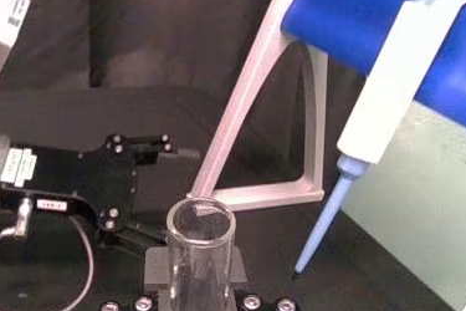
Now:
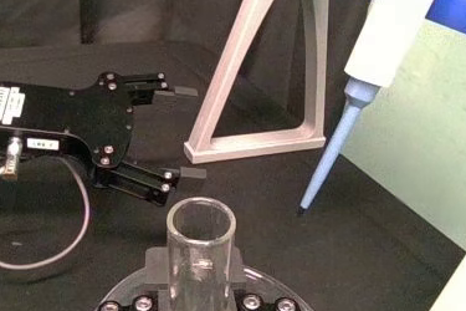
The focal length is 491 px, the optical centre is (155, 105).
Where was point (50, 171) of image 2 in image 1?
[57, 224]
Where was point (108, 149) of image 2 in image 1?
[113, 213]
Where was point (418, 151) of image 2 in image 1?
[418, 200]
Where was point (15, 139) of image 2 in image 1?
[26, 200]
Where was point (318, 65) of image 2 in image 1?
[317, 123]
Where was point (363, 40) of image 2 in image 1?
[354, 118]
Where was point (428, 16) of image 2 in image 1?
[415, 98]
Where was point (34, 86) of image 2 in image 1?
[44, 148]
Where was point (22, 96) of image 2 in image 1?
[34, 158]
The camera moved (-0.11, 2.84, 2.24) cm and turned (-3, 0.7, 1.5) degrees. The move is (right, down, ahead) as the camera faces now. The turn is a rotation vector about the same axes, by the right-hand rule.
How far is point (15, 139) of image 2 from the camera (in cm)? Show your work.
Same point in image 1: (26, 200)
Lens distortion: small
Without the rotation = (26, 200) rotated by (3, -0.7, -1.5) degrees = (23, 177)
Parallax in y = 177 − 139 = 38 px
Pixels from centre = 177 − 105 = 72 px
Depth = (focal length × move down − pixels from centre × move ahead) / parallax = (491 × 2.84 − 72 × 2.24) / 38 = (1394.44 − 161.28) / 38 = 1233.16 / 38 = 32.5 cm
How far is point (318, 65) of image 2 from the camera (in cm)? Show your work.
Same point in image 1: (317, 123)
Lens distortion: small
Without the rotation = (317, 123) rotated by (3, -0.7, -1.5) degrees = (310, 93)
Parallax in y = 93 − 65 = 28 px
Pixels from centre = 93 − 105 = -12 px
Depth = (focal length × move down − pixels from centre × move ahead) / parallax = (491 × 2.84 − (-12) × 2.24) / 28 = (1394.44 − (-26.88)) / 28 = 1421.32 / 28 = 50.8 cm
